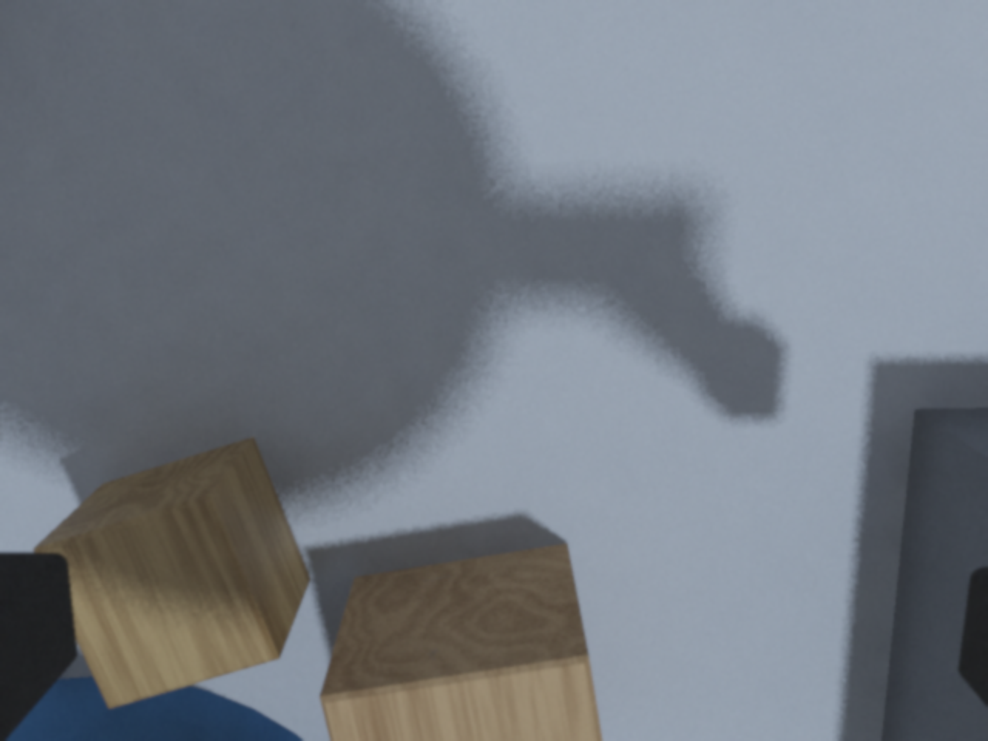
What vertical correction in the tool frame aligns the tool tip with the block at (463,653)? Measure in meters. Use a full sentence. Looking through the wrist camera, the vertical separation between the gripper's forward line and the block at (463,653) is 0.021 metres down.
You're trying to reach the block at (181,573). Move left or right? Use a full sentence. With respect to the fingers, the block at (181,573) is located on the left.
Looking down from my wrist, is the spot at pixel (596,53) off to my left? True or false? false
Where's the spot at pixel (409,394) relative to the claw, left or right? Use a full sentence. Horizontally, the spot at pixel (409,394) is offset from the gripper to the left.
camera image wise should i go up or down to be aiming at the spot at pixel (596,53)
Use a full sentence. In the wrist camera image, pointing straight at the spot at pixel (596,53) requires the gripper to move up.
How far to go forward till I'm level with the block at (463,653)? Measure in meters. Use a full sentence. Counting only the direction the gripper points, the block at (463,653) is ahead of the jaw tips by 0.028 metres.
